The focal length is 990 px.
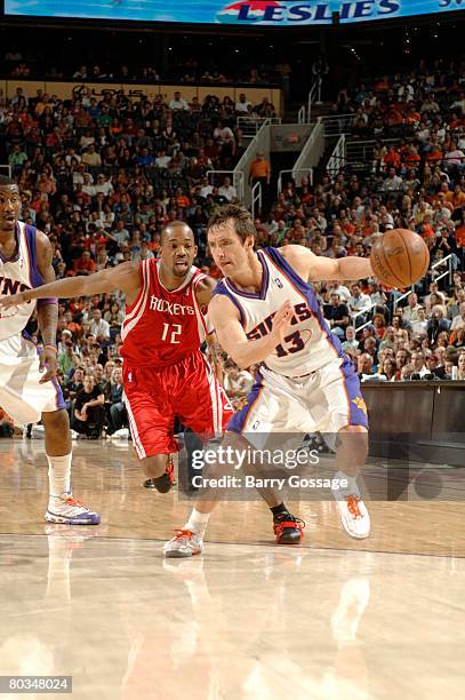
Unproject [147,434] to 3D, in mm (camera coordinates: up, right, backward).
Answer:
(-433, -436, -5094)

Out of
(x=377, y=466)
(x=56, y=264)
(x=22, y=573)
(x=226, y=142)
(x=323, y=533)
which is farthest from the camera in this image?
(x=226, y=142)

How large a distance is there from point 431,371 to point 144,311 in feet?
17.2

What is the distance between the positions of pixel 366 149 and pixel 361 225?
4.45m

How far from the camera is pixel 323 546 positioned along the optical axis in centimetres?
467

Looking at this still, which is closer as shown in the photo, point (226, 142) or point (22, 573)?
point (22, 573)

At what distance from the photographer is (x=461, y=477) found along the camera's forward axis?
309 inches

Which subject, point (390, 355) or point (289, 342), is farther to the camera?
point (390, 355)

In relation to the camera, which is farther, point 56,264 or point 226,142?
point 226,142

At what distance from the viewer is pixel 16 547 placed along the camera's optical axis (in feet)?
15.1

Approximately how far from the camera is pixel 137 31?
66.6 ft

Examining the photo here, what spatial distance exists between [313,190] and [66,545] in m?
14.4

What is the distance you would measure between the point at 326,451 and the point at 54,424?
469cm

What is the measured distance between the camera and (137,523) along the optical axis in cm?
545

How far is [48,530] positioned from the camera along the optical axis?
17.0ft

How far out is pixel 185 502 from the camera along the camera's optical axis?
6516 millimetres

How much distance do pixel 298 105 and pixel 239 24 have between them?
8.34ft

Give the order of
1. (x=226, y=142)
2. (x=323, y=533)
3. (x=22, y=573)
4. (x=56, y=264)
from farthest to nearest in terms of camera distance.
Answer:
(x=226, y=142)
(x=56, y=264)
(x=323, y=533)
(x=22, y=573)

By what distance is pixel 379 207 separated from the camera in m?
15.5

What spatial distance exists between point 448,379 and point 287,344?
16.9 ft

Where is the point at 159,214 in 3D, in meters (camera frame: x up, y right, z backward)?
(2.34, -1.26, -17.08)

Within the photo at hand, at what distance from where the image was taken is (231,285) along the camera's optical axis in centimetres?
446

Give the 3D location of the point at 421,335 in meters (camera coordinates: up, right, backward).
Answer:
(0.15, 2.02, -10.60)
